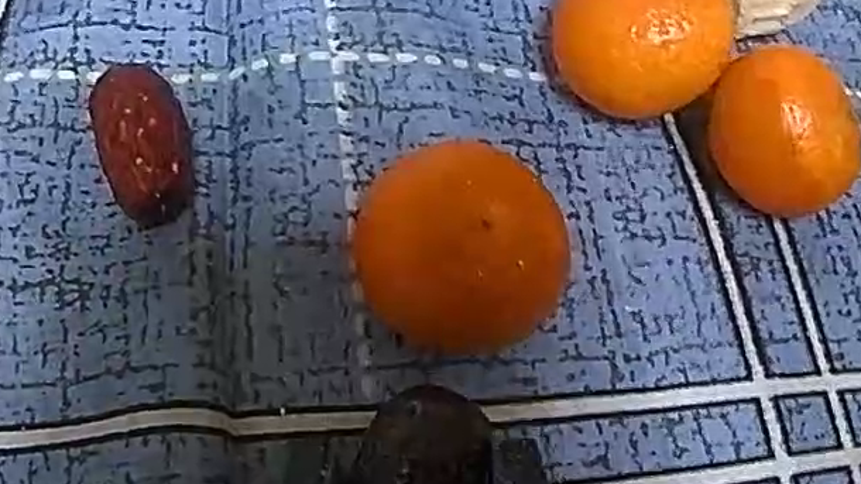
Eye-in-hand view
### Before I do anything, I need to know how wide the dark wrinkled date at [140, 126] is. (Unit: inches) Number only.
0.6

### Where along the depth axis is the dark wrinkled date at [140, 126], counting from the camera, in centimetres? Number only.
13.9

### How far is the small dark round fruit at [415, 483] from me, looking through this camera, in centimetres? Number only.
11.4

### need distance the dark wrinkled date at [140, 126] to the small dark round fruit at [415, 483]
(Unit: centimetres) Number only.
7.4

